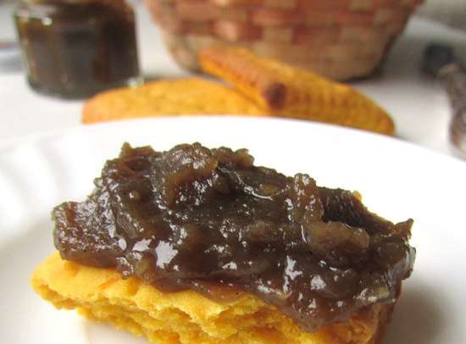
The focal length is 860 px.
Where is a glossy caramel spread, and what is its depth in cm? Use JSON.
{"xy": [235, 232], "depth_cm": 18.8}
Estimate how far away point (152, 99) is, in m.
0.311
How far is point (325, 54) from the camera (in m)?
0.347
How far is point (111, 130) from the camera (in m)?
0.267
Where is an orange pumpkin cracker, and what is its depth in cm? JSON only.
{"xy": [294, 91], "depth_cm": 28.9}
